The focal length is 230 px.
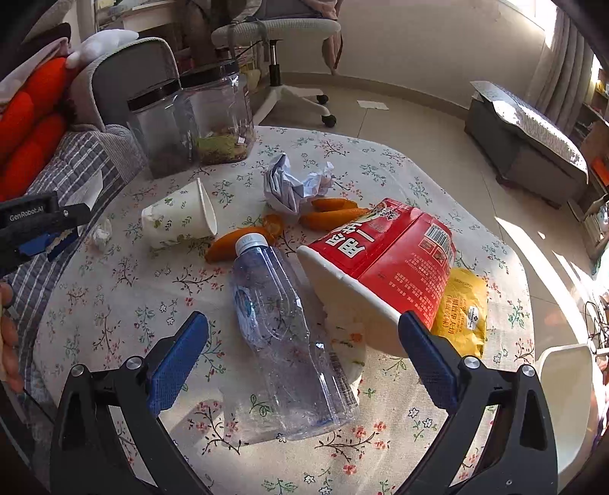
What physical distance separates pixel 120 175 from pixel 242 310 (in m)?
0.373

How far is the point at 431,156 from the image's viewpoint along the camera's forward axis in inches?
32.63

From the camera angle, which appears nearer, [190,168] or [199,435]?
[199,435]

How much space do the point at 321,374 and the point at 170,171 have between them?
37.7 cm

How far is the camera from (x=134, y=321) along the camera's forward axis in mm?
198

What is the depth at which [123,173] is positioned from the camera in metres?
0.324

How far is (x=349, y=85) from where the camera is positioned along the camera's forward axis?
1.319 meters

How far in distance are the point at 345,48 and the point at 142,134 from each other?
5.004 feet

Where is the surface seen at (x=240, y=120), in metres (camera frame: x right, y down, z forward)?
(-0.100, -0.201, 0.318)

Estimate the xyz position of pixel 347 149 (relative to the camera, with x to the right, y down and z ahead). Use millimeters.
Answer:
(70, -163, 357)

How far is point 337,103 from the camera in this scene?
3.698 feet

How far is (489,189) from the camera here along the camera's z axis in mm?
722

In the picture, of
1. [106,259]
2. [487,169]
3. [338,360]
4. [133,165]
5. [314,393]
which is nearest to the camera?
[314,393]

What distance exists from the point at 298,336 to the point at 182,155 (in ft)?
1.134

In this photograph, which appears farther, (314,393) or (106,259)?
(106,259)

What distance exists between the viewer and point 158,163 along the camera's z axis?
330 millimetres

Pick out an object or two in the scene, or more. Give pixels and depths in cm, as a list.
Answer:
- plastic bottle (284, 335): 15.4 cm

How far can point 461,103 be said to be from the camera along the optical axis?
3.623 feet
